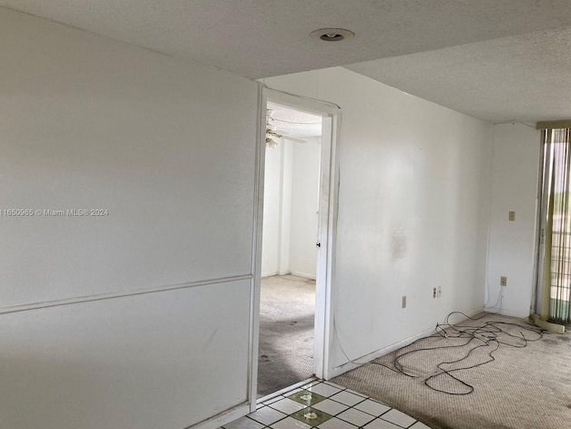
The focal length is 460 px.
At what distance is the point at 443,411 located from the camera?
116 inches

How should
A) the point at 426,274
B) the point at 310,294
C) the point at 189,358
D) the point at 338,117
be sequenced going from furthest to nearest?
the point at 310,294, the point at 426,274, the point at 338,117, the point at 189,358

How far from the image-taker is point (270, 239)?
25.6ft

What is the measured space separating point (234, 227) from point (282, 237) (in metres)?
5.26

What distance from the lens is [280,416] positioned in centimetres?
281

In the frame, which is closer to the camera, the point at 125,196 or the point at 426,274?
the point at 125,196

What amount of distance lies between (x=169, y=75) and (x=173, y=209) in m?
0.67

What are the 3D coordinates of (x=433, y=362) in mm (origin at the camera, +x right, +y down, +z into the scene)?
(1239, 1239, 3844)

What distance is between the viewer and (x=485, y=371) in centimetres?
369

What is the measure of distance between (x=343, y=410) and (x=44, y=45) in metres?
2.59

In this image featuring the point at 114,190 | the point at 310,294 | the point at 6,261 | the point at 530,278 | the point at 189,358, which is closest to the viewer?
the point at 6,261

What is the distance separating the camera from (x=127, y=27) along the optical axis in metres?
1.90

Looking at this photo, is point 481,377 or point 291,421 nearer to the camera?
point 291,421

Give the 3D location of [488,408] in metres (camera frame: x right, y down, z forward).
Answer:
(1.34, 1.28, 3.02)

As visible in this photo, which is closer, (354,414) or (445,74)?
(354,414)

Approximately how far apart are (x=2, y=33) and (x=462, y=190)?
14.8ft

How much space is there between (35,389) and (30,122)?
3.59ft

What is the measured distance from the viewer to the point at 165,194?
91.2 inches

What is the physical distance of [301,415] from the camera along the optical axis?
282 centimetres

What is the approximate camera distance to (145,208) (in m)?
2.24

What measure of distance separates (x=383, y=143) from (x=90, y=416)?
290cm

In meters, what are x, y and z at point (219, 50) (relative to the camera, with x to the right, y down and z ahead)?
(-0.32, -0.78, 2.17)

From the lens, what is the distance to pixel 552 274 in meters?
5.25
